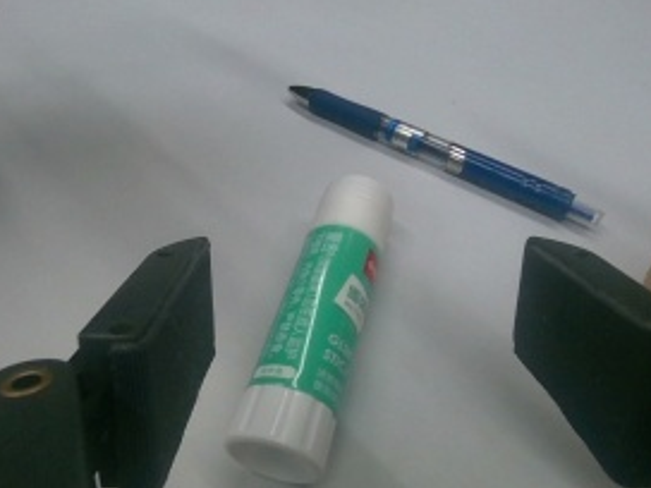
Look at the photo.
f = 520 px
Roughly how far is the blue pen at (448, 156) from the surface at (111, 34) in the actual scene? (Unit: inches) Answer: 8.8 in
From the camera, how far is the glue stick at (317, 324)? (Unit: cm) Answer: 14.1 cm
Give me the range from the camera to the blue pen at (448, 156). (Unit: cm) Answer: 21.5 cm
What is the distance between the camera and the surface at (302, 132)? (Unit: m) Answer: 0.242 m
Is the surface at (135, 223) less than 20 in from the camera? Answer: yes
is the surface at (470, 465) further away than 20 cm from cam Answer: no
